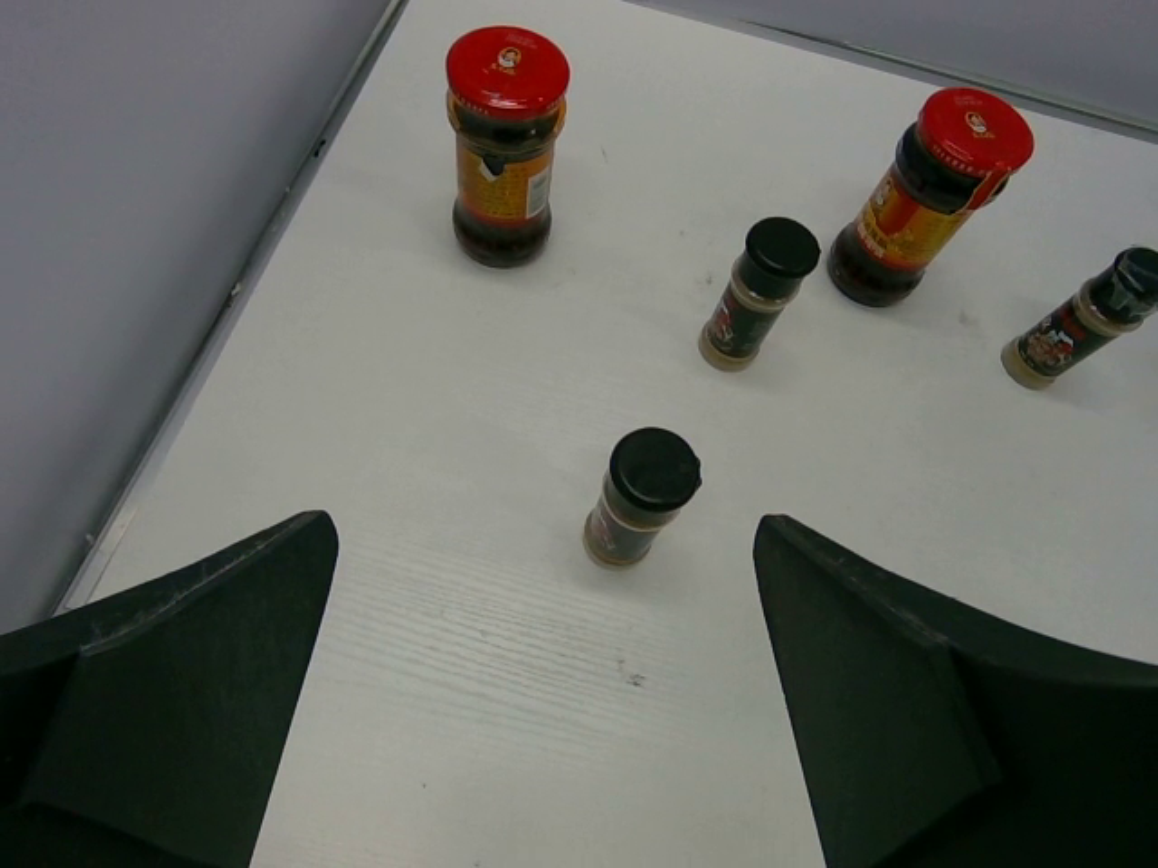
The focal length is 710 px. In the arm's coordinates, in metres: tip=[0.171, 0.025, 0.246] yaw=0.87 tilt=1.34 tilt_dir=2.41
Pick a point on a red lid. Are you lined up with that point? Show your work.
Red lid: pixel (509, 73)
Spot straight below the gripper: (507, 680)
Offset right in the picture ~ -0.017 m
Offset up in the picture ~ 0.288 m
Picture right, in the arm's axes = (cos(yaw), sin(yaw)) = (cos(0.87), sin(0.87)) = (0.645, 0.764)
Picture up, in the arm's axes = (-sin(yaw), cos(yaw)) = (-0.764, 0.645)
Move = offset right * picture right + offset up * picture up = -0.017 * (0.645, 0.764) + 0.288 * (-0.764, 0.645) = (-0.231, 0.173) m
Goal = tip + move = (0.171, 0.025) + (-0.231, 0.173) = (-0.060, 0.198) m
Length of the move = sqrt((-0.231)**2 + 0.173**2) = 0.289 m
Lined up (within 0.02 m)? 0.289 >= 0.02, so no
